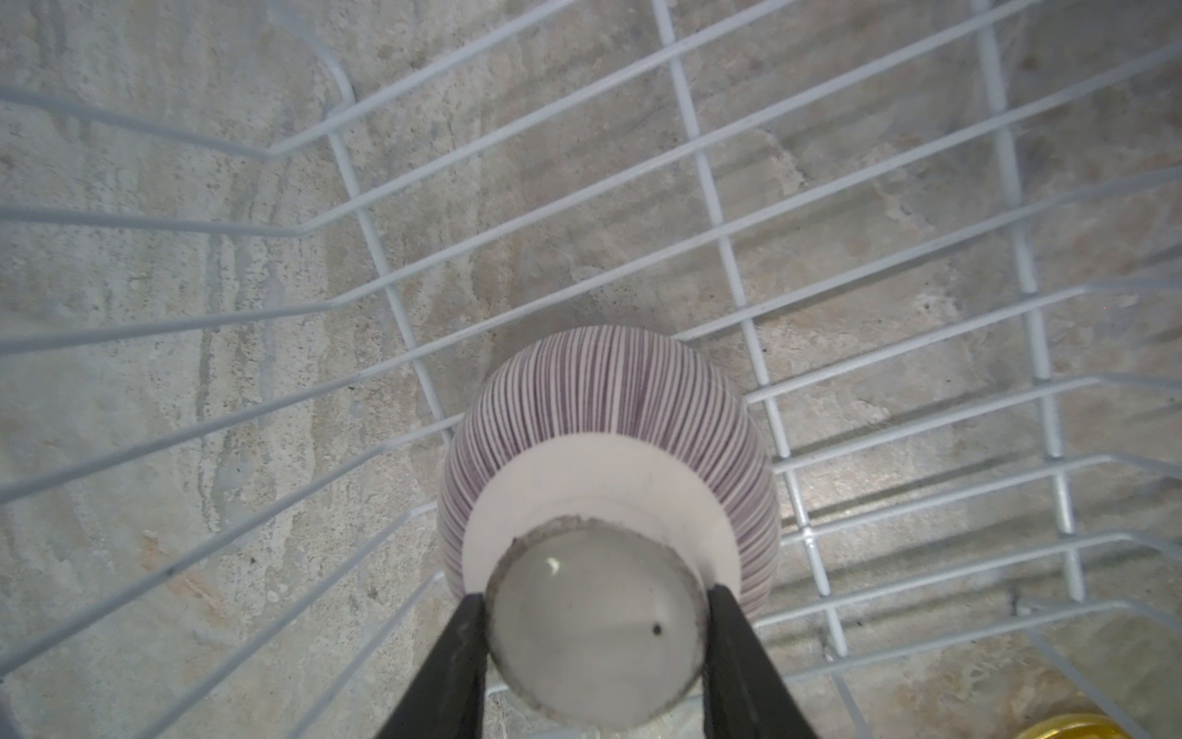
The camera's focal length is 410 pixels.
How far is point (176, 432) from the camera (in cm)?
18.3
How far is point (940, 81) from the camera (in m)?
0.14
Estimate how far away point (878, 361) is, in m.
0.15
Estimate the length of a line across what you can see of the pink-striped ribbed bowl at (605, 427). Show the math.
Physical size ~ 8.3 cm
Opposite edges: (448, 453), (771, 476)
Apparent size = sqrt((771 - 448)**2 + (476 - 453)**2) = 324 px
